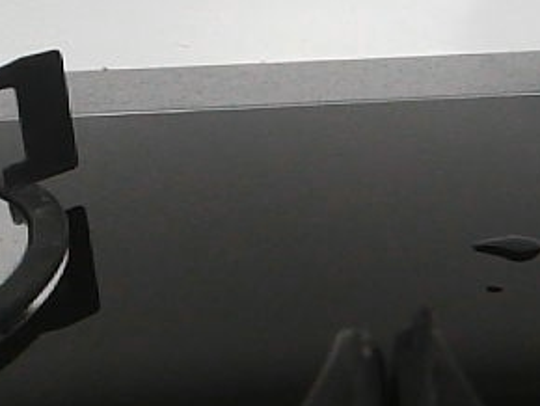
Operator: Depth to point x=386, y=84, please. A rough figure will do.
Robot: ~50 centimeters
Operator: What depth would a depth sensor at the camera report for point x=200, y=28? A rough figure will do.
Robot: ~54 centimeters
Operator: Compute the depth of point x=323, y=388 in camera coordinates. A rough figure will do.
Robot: ~10 centimeters
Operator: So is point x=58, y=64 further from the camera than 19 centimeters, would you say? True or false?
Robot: true
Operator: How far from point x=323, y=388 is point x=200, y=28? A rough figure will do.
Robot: ~46 centimeters
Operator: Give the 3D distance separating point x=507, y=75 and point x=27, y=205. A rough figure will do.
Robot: ~27 centimeters
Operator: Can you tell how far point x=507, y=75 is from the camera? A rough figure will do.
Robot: ~50 centimeters
